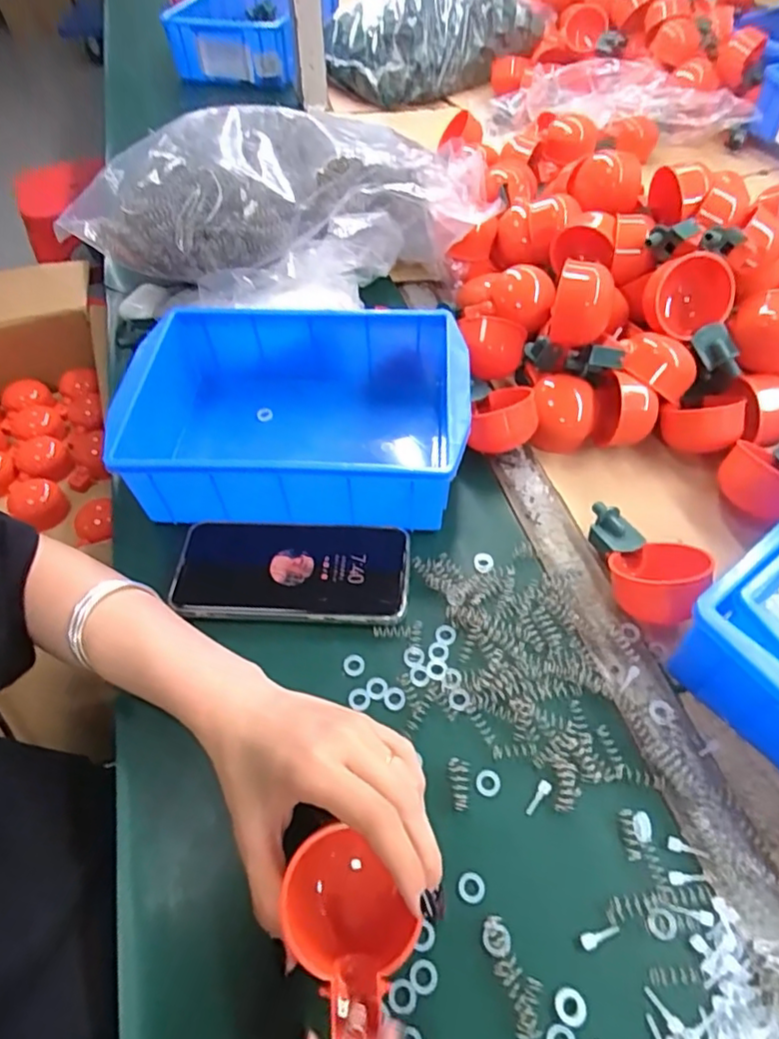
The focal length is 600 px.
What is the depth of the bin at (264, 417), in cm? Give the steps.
Edge pixels: (105, 417), (469, 420)
Actual size ~ 29.1 cm
Size in pixels = sqrt((469 - 105)**2 + (420 - 417)**2) = 364 px
Depth = focal length * actual size / size in pixels = 600 * 29.1 / 364 = 48.0 cm
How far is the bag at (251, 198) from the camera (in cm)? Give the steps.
Edge pixels: (57, 218), (501, 206)
Actual size ~ 40.9 cm
Size in pixels = sqrt((501 - 57)**2 + (218 - 206)**2) = 444 px
Depth = focal length * actual size / size in pixels = 600 * 40.9 / 444 = 55.3 cm
